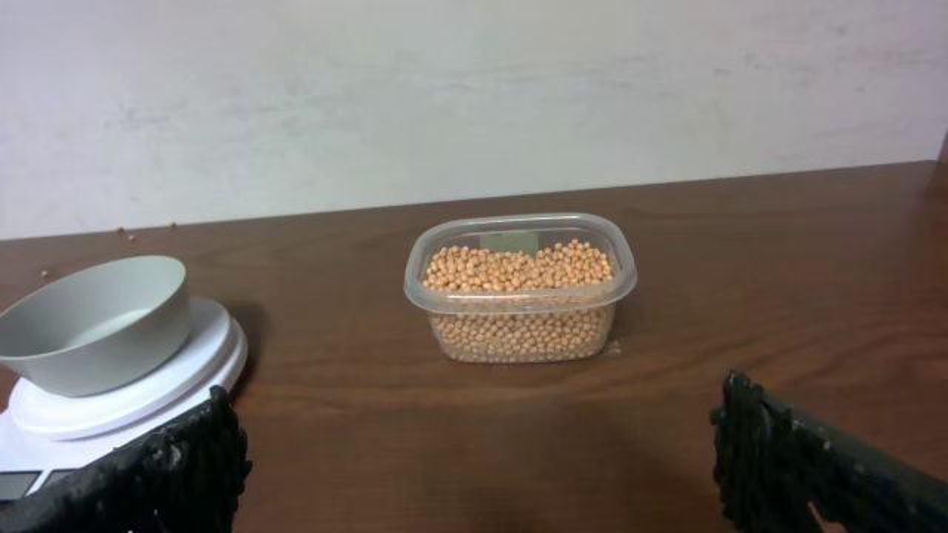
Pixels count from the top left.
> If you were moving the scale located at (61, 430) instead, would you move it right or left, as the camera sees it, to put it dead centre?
right
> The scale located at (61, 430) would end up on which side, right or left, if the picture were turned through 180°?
right
